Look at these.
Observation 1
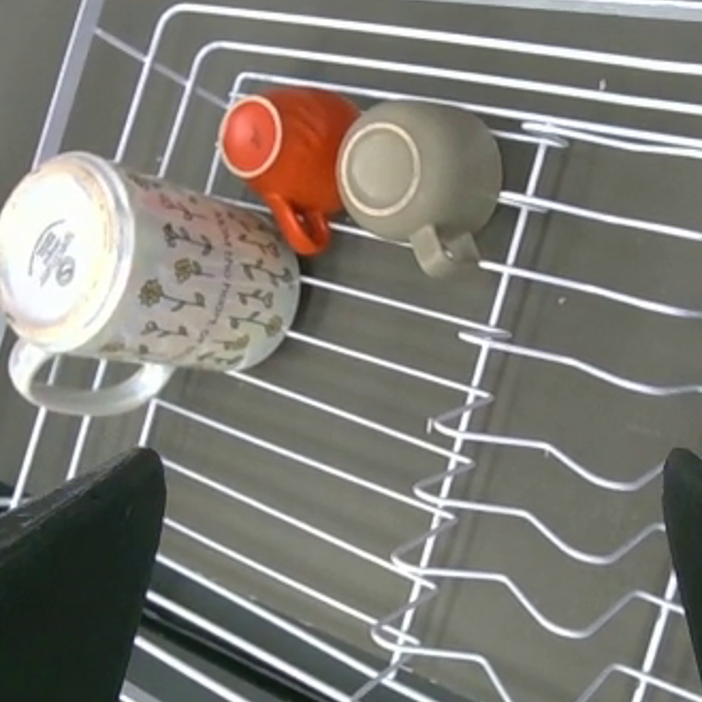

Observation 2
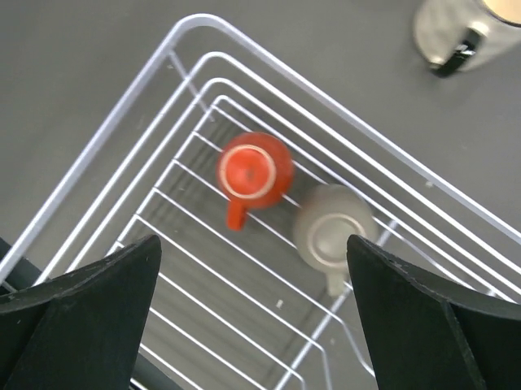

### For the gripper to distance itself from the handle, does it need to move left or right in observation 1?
right

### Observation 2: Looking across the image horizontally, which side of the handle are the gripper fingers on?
left

